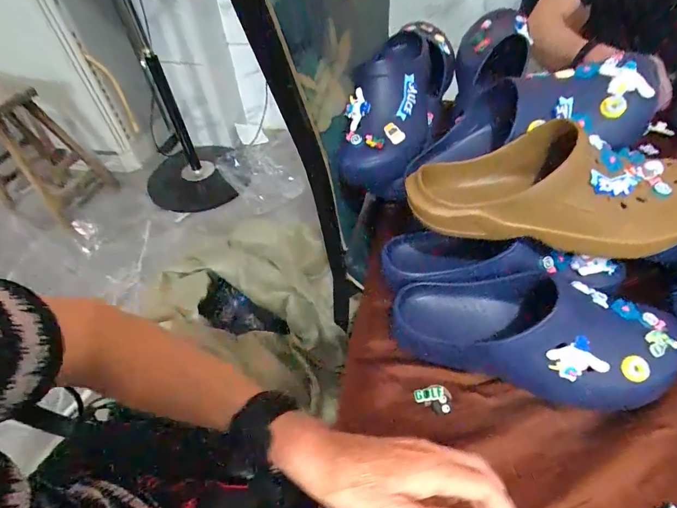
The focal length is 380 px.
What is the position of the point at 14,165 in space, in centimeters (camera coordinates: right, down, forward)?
(-133.2, -35.4, 162.7)

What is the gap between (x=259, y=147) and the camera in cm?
165.1

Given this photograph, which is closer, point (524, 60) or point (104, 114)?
point (524, 60)

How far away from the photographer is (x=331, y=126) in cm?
56.6

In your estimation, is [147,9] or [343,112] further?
[147,9]

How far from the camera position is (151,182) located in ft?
5.84

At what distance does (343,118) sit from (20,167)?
1.72 metres

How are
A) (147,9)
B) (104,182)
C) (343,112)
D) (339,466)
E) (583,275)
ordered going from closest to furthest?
(339,466)
(583,275)
(343,112)
(147,9)
(104,182)

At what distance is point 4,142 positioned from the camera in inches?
61.77

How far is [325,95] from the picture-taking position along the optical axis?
514mm

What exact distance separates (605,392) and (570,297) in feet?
0.33

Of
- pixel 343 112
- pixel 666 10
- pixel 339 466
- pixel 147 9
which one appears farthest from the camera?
pixel 147 9

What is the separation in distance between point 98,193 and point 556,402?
1.96 metres

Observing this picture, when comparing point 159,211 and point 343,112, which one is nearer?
point 343,112

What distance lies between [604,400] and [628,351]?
0.05 meters

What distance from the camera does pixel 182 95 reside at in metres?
1.89

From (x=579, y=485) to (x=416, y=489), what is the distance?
0.21 metres

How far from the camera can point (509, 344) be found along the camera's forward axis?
414 mm

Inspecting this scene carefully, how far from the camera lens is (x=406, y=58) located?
2.031 ft

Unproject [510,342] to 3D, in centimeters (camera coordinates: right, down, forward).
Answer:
(19.2, 10.0, 41.3)

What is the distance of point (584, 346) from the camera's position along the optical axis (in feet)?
1.16

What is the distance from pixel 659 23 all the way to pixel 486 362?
2.758 ft

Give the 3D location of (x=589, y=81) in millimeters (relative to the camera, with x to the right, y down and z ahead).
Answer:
(283, -192, 444)
